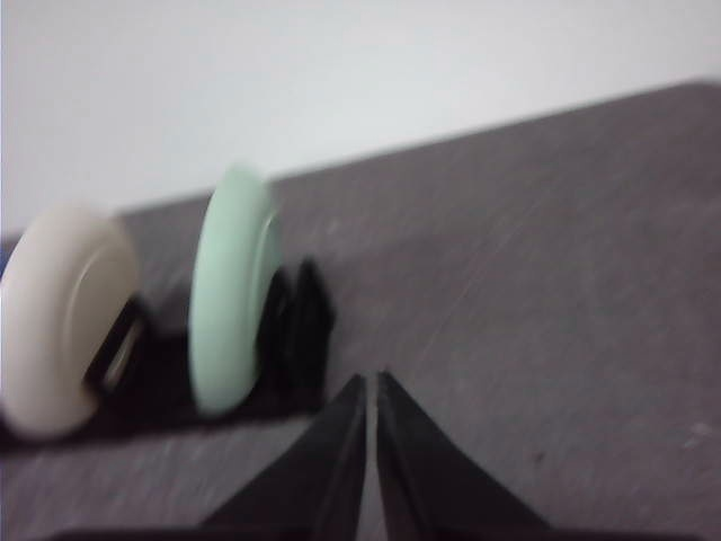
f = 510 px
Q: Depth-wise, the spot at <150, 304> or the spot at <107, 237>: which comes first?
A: the spot at <107, 237>
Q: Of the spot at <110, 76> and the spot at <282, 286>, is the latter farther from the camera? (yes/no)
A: no
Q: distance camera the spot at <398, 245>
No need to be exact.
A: 57 centimeters
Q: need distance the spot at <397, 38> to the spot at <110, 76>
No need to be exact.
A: 40 centimeters
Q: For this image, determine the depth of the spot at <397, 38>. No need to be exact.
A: 68 centimeters
